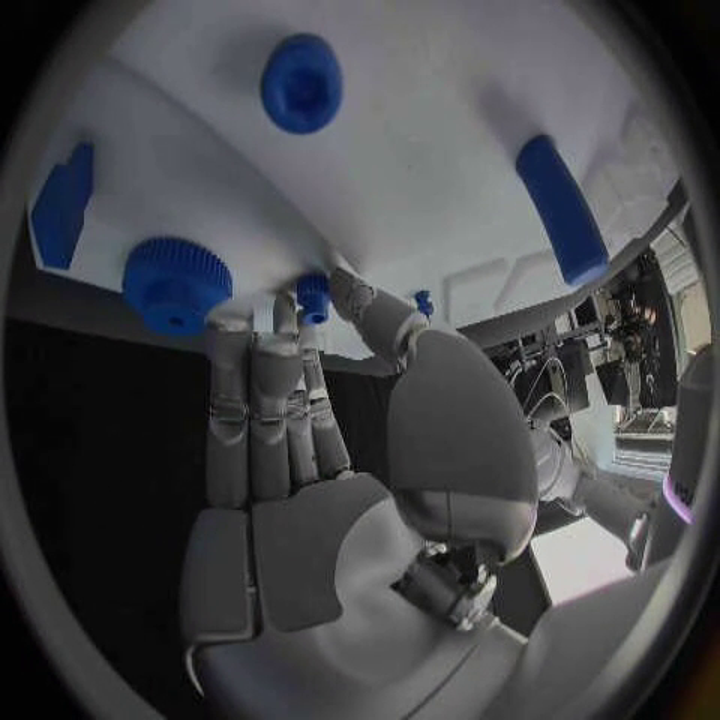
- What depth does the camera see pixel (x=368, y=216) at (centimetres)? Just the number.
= 7.6
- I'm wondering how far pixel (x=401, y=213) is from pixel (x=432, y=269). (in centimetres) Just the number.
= 6.3
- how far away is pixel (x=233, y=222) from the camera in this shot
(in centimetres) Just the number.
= 6.9
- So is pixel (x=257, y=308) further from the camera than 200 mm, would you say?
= Nope.
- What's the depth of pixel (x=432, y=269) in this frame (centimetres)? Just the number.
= 13.0
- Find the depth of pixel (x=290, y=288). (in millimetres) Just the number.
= 127
